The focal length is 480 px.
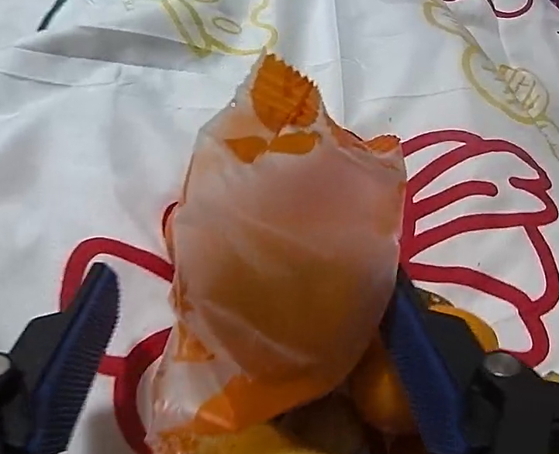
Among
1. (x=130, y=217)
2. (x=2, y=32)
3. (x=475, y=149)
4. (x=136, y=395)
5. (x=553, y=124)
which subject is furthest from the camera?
(x=553, y=124)

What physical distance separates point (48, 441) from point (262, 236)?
0.171 feet

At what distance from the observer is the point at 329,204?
88mm

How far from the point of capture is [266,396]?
94 millimetres

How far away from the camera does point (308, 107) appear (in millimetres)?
84

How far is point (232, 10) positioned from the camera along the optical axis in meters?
0.22

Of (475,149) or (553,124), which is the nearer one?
(475,149)

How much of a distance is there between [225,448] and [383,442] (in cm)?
4.9

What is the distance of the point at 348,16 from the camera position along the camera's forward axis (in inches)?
9.16

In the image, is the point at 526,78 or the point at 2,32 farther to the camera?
the point at 526,78

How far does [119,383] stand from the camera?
129 mm

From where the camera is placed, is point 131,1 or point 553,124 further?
point 553,124

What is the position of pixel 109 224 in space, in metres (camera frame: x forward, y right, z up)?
(0.155, -0.057, 0.000)

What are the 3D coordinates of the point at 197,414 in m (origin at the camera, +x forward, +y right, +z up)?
(0.091, -0.016, -0.039)

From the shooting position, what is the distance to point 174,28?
0.20 m

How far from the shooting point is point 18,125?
0.540 ft

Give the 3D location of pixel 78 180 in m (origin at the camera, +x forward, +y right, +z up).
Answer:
(0.160, -0.071, 0.015)

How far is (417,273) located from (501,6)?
1.209ft

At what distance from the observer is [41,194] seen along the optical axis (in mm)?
152

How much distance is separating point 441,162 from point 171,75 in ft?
0.41

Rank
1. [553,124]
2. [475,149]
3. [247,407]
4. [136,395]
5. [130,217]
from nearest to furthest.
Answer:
[247,407] < [136,395] < [130,217] < [475,149] < [553,124]

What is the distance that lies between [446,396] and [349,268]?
31 millimetres

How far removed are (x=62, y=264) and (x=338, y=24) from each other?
0.576 ft
